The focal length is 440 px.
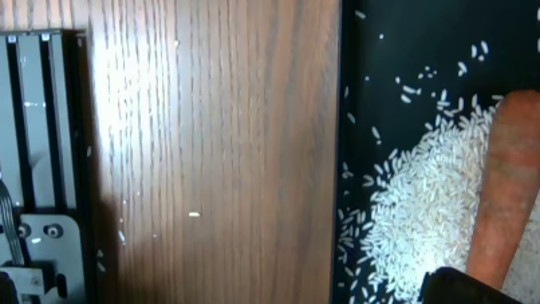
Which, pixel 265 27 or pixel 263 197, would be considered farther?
pixel 263 197

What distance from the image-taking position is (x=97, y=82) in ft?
0.814

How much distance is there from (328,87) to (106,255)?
175 millimetres

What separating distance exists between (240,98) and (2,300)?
180 mm

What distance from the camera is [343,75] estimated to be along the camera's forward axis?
0.246 m

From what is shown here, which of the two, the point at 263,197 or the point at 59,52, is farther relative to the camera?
the point at 263,197

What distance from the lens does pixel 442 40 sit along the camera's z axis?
0.797 ft

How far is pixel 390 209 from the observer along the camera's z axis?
26.3 centimetres

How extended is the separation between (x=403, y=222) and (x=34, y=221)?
0.706ft

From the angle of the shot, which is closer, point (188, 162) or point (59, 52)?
point (59, 52)

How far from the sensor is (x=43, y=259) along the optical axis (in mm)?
243

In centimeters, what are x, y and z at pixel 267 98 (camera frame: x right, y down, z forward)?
(-0.2, -3.1, 25.2)

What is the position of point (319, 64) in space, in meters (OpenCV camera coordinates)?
(0.027, -0.049, 0.248)

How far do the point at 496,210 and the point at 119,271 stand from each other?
8.76 inches

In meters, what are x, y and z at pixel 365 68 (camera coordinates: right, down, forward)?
(0.051, -0.046, 0.246)

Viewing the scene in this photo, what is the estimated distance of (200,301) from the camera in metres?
0.280

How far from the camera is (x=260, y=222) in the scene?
26.8 centimetres

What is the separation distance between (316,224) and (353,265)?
1.31 inches

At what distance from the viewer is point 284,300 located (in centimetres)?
28.0

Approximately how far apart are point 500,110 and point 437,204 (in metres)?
0.061

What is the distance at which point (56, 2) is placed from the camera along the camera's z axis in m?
0.238
